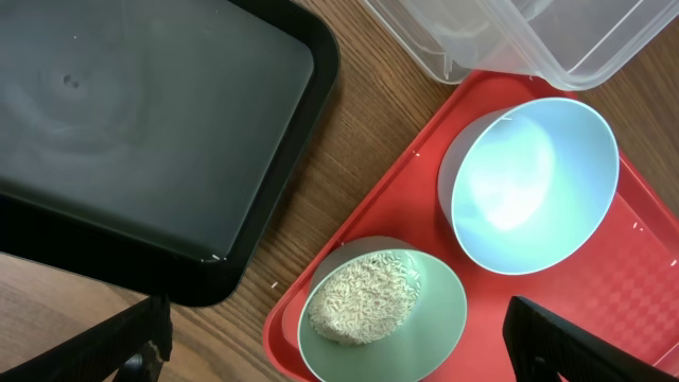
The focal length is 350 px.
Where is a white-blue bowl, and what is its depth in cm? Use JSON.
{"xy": [532, 163], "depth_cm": 26.4}
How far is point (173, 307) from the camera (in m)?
0.254
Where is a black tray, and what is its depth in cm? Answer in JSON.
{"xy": [163, 94], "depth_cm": 20.9}
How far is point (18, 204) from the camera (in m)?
0.212
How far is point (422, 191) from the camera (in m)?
0.258
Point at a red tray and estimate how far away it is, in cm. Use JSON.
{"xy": [609, 288], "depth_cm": 32.2}
